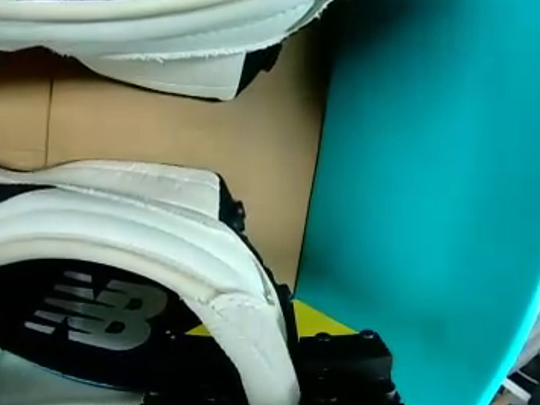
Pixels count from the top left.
1. What is the depth value of the teal wall at (458, 111)? (Unit: millimeters) Answer in a sentence.
The camera is separated from the teal wall at (458, 111) by 89 millimetres.
2. Camera-to-pixel (376, 268) range? (Unit: millimeters) Answer in a sentence.
The photo places pixel (376, 268) at a depth of 126 millimetres.
3. From this vantage point, how far off is pixel (298, 131)? (Unit: millimeters) Answer in a sentence.
Along the camera's viewing axis, pixel (298, 131) is 169 millimetres out.
4. I want to know how far the teal wall at (458, 111) is from pixel (508, 44). (Unit: millimeters) Answer in a sentence.
Between the teal wall at (458, 111) and pixel (508, 44), the distance is 29 millimetres.
5. Distance between pixel (496, 331) and pixel (376, 268) please
(Unit: millimeters) Answer in a sentence.
Measured point to point, pixel (496, 331) and pixel (376, 268) are 61 millimetres apart.
